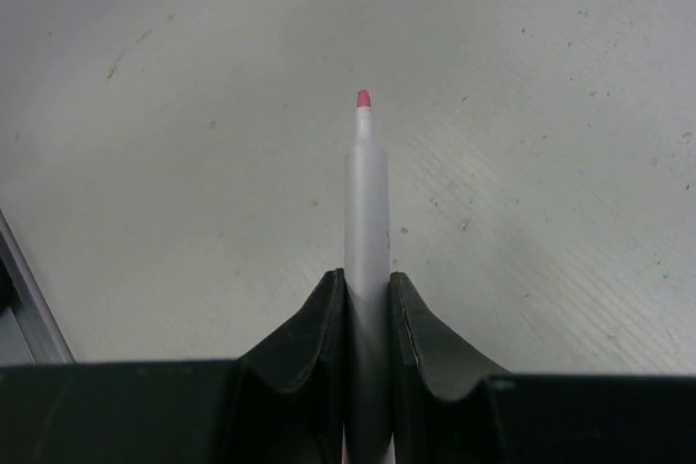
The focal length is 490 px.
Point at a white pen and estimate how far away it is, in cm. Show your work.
Position in the image: (368, 422)
Opposite edges: (348, 291), (387, 291)
Size in pixels = 387 - 348 = 39 px
Actual size ≈ 1.0 cm
Distance from the camera = focal length × actual size / size in pixels = 490 × 1.0 / 39 = 12.6 cm
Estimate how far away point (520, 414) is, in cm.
3.2
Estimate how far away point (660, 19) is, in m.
0.23
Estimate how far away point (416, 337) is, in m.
0.09
